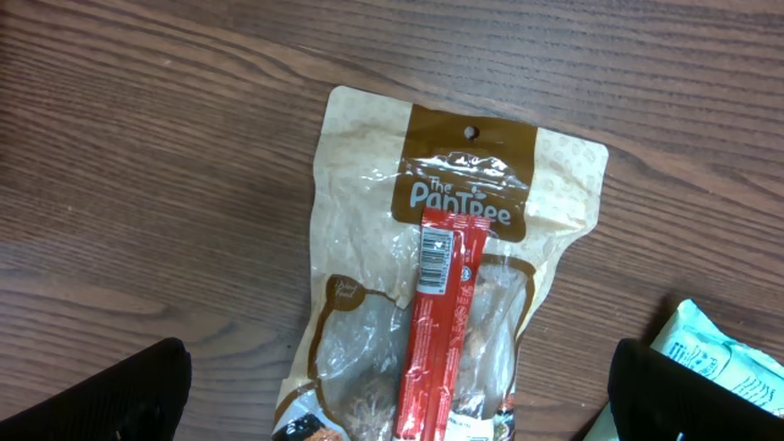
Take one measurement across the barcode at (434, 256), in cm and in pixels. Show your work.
True size ≈ 3.2 cm
Endpoints: (431, 292), (438, 229)
Apparent size = √((438 - 431)² + (292 - 229)²) = 63 px
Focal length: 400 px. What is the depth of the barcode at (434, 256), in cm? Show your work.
Distance from the camera = focal length × true size / apparent size = 400 × 3.2 / 63 = 20.3 cm
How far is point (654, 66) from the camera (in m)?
0.210
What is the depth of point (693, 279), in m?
0.234
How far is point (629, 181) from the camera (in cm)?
22.2
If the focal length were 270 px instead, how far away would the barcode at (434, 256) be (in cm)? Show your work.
Distance from the camera = focal length × true size / apparent size = 270 × 3.2 / 63 = 13.7 cm
